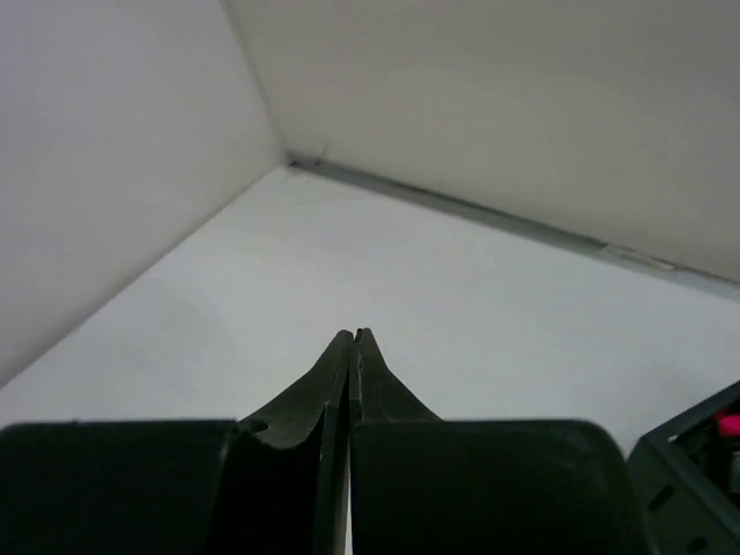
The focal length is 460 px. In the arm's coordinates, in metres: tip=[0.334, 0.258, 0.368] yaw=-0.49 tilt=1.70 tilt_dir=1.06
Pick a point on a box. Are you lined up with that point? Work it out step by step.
Box: pixel (694, 486)
Spot straight below the gripper: below the image
Gap right in the image ≈ 0.171 m
Gap up in the image ≈ 0.026 m
Image right, in the arm's axes = (cos(yaw), sin(yaw)) = (cos(-0.49), sin(-0.49)) = (0.882, -0.471)
Image up, in the arm's axes = (-sin(yaw), cos(yaw)) = (0.471, 0.882)
Move = gap right * image right + gap up * image up = 0.171 * (0.882, -0.471) + 0.026 * (0.471, 0.882) = (0.163, -0.058) m
Goal = tip + move = (0.334, 0.258) + (0.163, -0.058) = (0.497, 0.200) m
Distance to move = sqrt(0.163^2 + (-0.058)^2) = 0.173 m
Lined up (within 0.02 m)? 0.173 >= 0.02, so no
